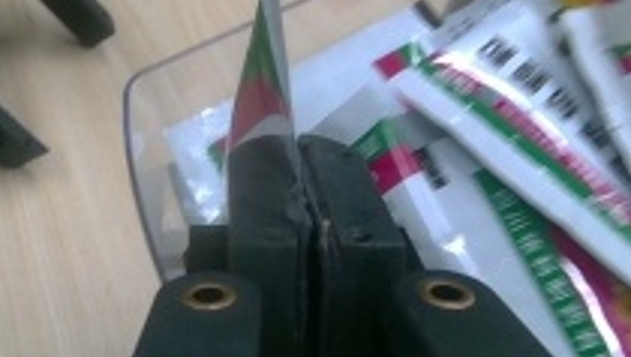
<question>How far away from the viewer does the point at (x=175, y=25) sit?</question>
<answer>376mm</answer>
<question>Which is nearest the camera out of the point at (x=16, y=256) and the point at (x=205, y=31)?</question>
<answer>The point at (x=16, y=256)</answer>
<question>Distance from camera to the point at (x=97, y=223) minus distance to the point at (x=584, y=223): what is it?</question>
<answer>141mm</answer>
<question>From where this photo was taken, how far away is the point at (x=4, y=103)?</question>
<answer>308mm</answer>
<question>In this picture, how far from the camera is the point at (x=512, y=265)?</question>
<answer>134mm</answer>
